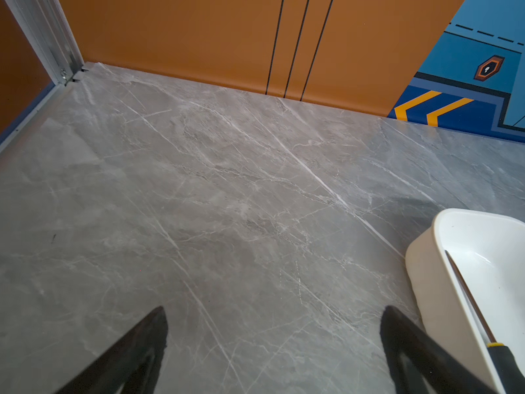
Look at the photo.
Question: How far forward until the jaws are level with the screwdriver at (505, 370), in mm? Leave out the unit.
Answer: 51

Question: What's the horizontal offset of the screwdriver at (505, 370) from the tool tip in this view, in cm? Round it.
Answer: right by 21

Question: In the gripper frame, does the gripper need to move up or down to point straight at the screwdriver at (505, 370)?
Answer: down

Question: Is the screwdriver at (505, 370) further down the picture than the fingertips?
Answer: yes

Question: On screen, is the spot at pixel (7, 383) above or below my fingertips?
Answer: below

